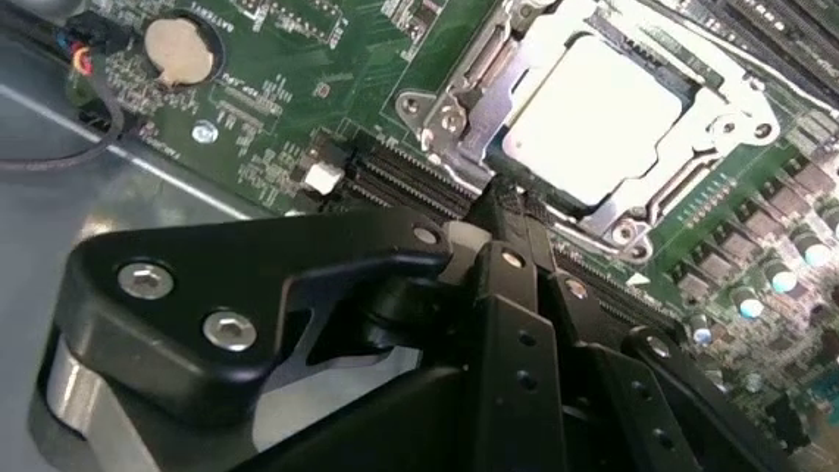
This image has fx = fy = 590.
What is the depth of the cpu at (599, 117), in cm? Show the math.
Actual size ≈ 4.3 cm
Edge pixels: (548, 181), (641, 68)
Size in pixels = √((641 − 548)² + (181 − 68)²) = 146 px
Depth = focal length × actual size / size in pixels = 590 × 4.3 / 146 = 17.4 cm
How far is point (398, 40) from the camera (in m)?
0.171
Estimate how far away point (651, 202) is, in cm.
19.0
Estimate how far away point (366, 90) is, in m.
0.180
